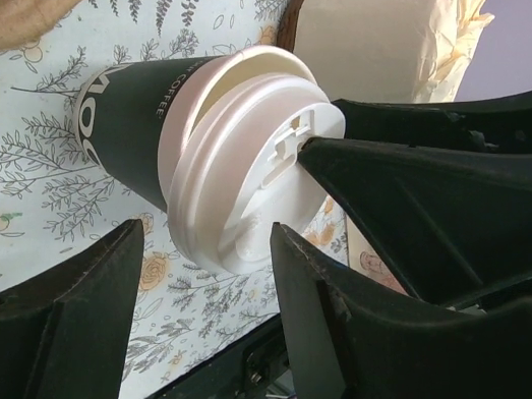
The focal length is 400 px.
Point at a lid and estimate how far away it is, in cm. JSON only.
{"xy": [240, 180], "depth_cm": 13.7}
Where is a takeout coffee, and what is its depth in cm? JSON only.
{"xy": [203, 134], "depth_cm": 14.2}
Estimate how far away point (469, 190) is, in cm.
13.7
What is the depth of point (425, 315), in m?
0.065
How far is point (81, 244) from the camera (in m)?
0.241
